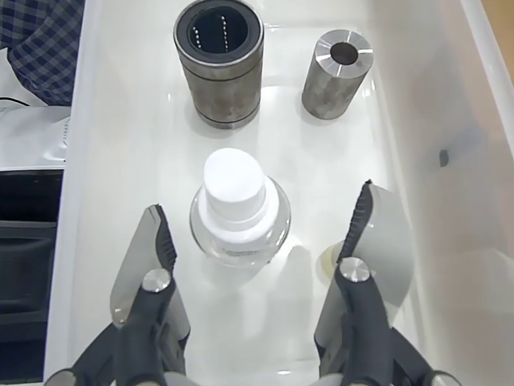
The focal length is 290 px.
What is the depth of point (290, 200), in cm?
21.5
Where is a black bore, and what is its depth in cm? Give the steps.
Position in the image: (219, 71)
Edge pixels: (180, 62), (262, 62)
Apparent size = 262 - 180 = 82 px
Physical size ≈ 4.7 cm
Depth = focal length * physical size / apparent size = 290 * 4.7 / 82 = 16.6 cm
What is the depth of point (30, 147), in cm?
46.0
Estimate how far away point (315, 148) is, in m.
0.225
